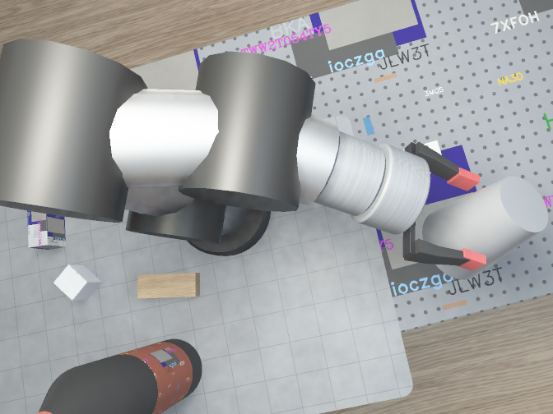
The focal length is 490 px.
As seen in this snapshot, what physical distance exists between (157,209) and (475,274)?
1.135 feet

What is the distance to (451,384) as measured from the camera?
1407 mm

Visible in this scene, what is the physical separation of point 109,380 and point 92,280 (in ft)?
0.918

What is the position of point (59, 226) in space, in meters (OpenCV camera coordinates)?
(-0.335, 0.030, 0.782)

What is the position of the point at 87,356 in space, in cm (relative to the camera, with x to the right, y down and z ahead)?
(-28.4, 22.7, 75.7)

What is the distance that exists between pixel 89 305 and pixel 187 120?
0.493 m

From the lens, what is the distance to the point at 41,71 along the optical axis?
34.7 cm

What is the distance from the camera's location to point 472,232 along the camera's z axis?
477mm

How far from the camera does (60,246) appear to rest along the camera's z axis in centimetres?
77.6

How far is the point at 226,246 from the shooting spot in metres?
0.709

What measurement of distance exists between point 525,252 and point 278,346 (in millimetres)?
378

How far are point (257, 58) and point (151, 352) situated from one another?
0.402 metres

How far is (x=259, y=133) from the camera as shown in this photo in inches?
15.28

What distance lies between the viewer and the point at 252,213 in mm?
709

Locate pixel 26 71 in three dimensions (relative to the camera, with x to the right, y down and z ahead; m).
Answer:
(-0.171, -0.093, 0.349)

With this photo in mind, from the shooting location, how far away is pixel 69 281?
2.413 feet

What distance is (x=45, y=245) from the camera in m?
0.747

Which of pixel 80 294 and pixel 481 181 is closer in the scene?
pixel 481 181

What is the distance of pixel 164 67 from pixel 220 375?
0.494 metres
